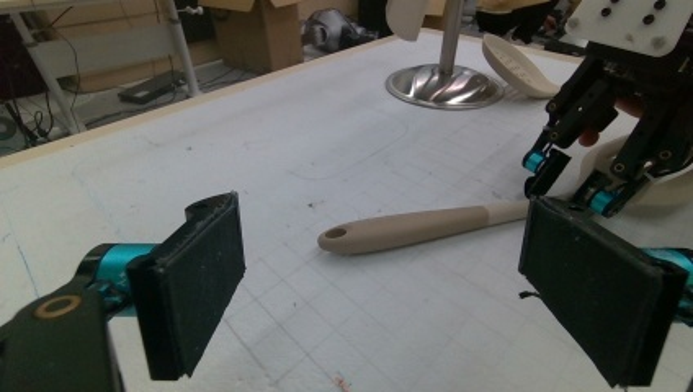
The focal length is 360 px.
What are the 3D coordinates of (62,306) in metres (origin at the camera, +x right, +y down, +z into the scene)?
(-0.050, 0.019, 0.061)

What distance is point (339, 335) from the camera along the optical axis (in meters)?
0.188

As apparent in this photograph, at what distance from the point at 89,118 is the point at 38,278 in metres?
2.077

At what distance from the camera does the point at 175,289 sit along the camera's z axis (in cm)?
6.4

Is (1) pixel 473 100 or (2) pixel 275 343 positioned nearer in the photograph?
(2) pixel 275 343

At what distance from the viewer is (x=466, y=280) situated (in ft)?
0.707

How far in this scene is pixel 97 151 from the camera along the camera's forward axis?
34.4 centimetres

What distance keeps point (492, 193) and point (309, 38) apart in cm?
247.7

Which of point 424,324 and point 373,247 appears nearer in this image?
point 424,324

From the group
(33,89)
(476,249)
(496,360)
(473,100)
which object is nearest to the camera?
(496,360)

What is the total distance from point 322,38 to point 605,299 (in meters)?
2.610

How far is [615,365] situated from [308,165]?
0.271 metres

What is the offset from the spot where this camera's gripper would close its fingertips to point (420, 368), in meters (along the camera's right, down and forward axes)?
(0.027, 0.078, 0.061)

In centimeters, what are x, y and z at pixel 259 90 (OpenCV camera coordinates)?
(-11.4, -13.6, 45.9)

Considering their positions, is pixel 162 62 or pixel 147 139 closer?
pixel 147 139

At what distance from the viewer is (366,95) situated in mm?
440

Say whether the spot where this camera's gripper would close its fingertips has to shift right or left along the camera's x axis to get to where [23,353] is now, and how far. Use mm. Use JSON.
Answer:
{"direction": "left", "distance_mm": 55}

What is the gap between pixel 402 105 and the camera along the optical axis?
0.415m

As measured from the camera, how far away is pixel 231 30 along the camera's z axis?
223.0cm

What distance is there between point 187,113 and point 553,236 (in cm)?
41.4

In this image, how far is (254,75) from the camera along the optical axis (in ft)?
7.485

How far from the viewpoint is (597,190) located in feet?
0.779

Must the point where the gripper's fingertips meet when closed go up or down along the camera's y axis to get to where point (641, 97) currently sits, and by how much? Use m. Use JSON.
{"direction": "up", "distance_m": 0.069}

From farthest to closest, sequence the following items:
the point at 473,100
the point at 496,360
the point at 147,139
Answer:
the point at 473,100 > the point at 147,139 > the point at 496,360

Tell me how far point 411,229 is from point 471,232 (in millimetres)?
48

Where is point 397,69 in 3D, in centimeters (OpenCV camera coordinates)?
(7.4, -18.3, 51.3)

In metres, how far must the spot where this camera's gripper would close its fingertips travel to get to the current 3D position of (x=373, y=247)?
0.117
